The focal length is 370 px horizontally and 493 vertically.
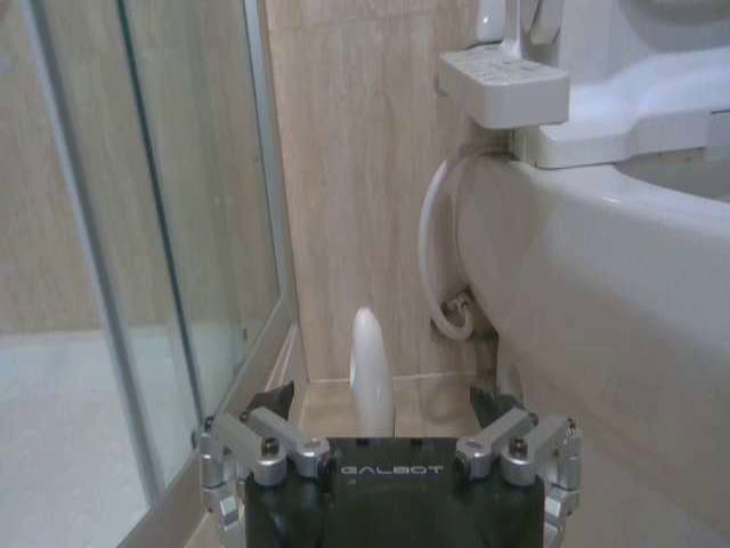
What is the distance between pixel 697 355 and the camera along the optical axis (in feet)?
0.80

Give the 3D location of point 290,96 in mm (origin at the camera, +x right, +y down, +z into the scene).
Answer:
(-143, -254, 692)

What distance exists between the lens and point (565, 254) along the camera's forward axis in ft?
1.10

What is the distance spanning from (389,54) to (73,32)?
48.8 centimetres

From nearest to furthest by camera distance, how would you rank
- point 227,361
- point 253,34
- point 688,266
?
point 688,266 < point 227,361 < point 253,34

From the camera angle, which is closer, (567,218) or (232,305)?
(567,218)

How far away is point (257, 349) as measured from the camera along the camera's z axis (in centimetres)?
66.4

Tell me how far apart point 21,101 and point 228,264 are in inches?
21.68

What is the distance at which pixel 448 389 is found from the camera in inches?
30.99

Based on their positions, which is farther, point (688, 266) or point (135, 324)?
point (135, 324)

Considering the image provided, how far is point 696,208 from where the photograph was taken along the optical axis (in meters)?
0.24

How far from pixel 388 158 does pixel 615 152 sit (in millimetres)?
411

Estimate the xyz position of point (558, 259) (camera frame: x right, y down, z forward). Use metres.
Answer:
(0.181, -0.012, 0.346)

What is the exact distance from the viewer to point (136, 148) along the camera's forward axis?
394mm

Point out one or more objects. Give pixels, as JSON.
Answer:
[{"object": "toilet brush", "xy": [371, 372]}]

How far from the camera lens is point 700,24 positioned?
1.233ft

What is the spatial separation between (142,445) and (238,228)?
13.87 inches

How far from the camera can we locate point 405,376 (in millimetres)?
808
